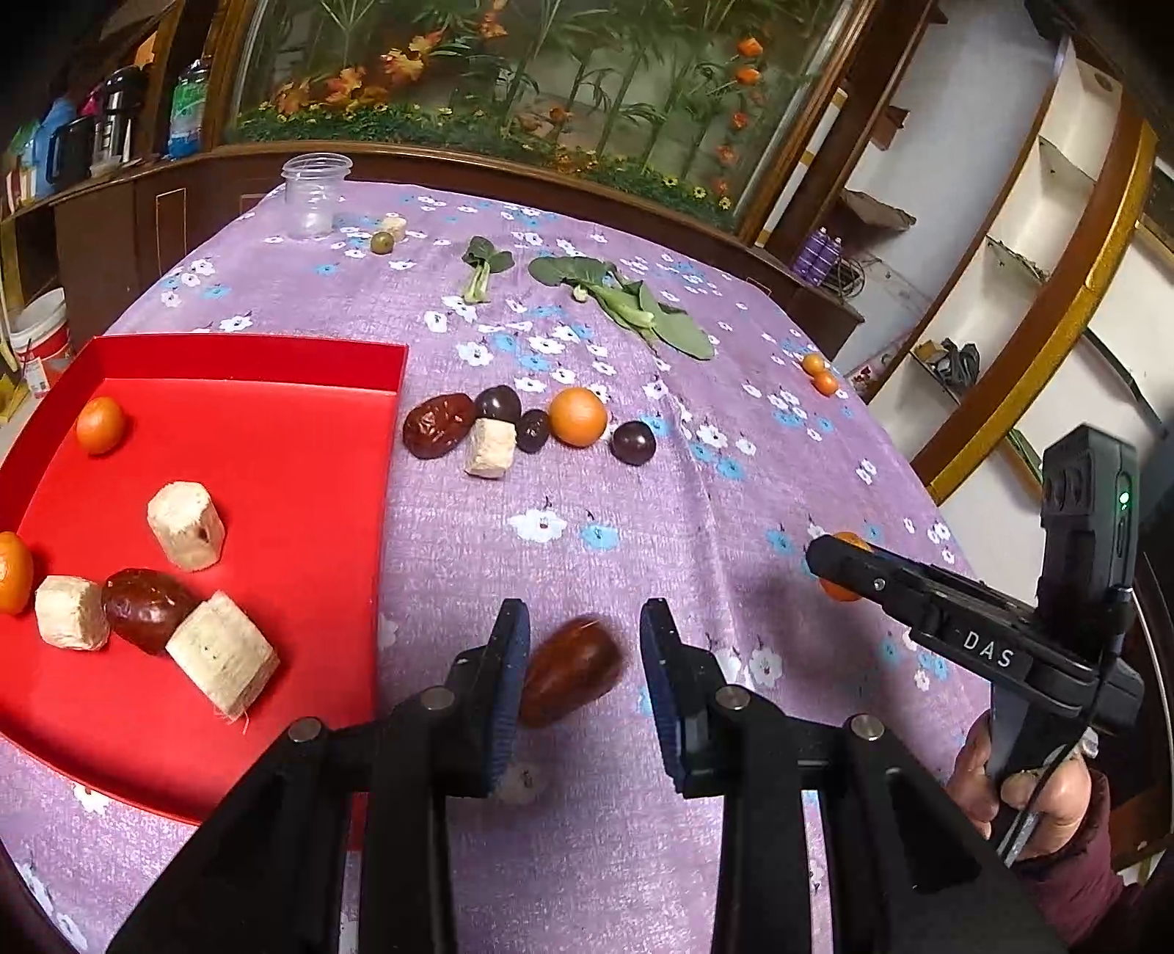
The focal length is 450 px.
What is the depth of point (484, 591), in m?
0.19
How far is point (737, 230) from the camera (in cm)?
134.5
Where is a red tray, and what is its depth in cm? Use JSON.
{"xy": [283, 425], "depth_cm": 19.9}
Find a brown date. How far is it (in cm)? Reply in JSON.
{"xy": [577, 667], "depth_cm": 15.1}
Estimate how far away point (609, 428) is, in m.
0.30
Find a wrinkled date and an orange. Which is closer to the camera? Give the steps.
Wrinkled date: pixel (438, 425), depth ~ 21.7 cm
Orange: pixel (577, 412), depth ~ 25.4 cm
Compare the depths: 21.7 < 25.4
Answer: wrinkled date
